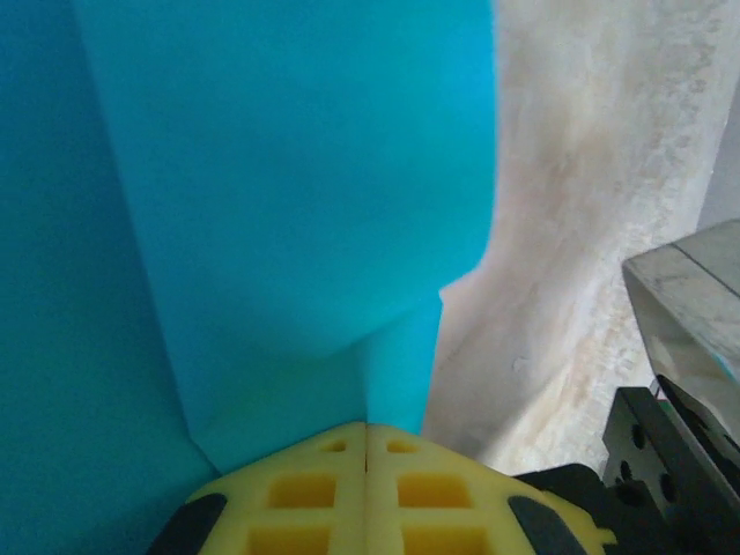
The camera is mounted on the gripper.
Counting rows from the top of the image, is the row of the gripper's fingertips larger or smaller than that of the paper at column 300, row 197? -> larger
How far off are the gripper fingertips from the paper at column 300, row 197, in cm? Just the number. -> 5.5
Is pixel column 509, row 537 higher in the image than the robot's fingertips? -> no
